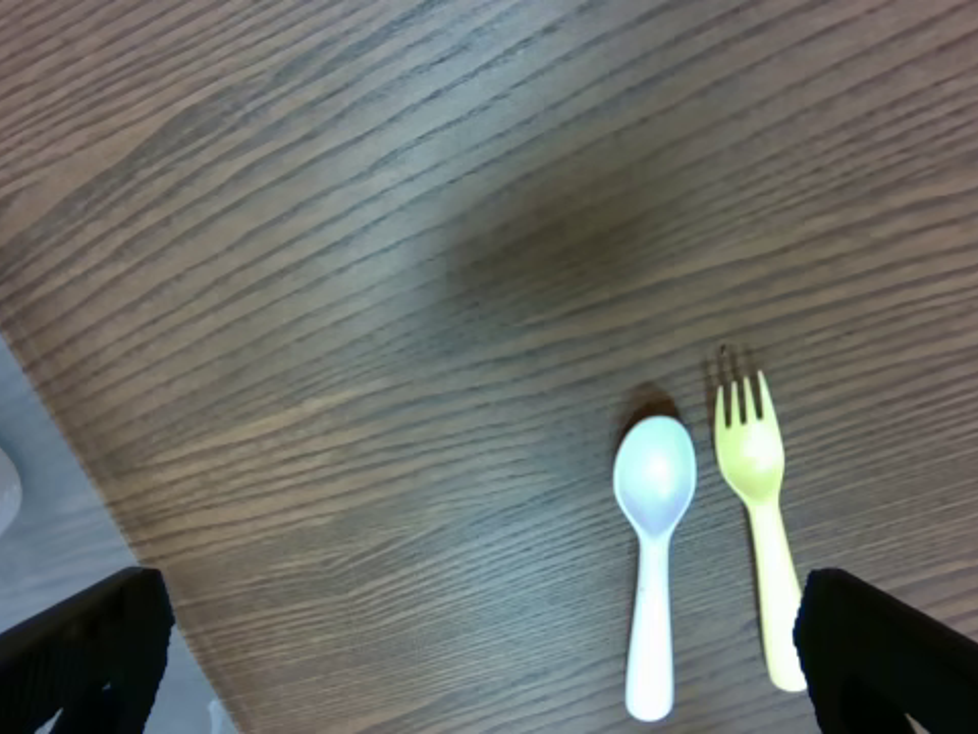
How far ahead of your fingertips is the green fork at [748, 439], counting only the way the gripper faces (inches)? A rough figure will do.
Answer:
Approx. 6 inches.
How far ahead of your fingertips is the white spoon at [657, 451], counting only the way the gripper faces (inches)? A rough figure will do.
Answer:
Approx. 6 inches.
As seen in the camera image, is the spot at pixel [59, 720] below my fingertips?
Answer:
Yes.
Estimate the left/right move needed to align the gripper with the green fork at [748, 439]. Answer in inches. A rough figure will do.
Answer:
Should be 4 inches right.
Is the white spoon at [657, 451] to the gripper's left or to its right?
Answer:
The white spoon at [657, 451]? right.
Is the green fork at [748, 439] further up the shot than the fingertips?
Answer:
Yes.
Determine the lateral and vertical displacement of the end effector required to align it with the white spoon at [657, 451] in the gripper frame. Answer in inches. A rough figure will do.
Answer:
It's 3 inches right and 3 inches down in the gripper's frame.
